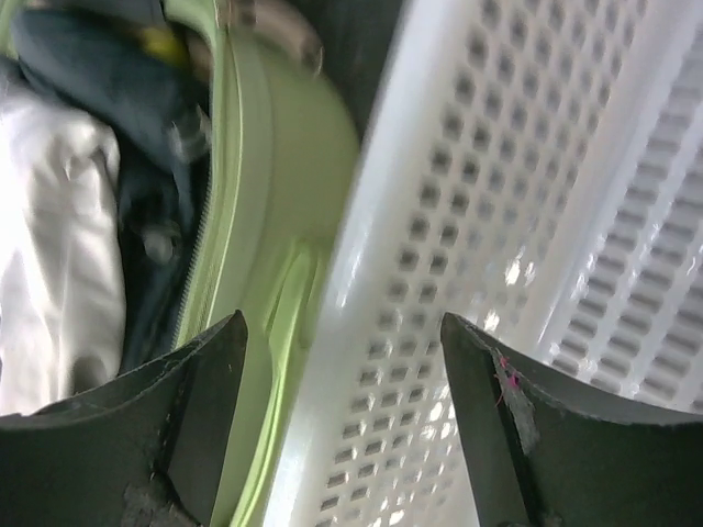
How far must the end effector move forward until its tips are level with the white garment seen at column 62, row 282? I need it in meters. 0.033 meters
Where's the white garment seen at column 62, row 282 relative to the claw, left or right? left
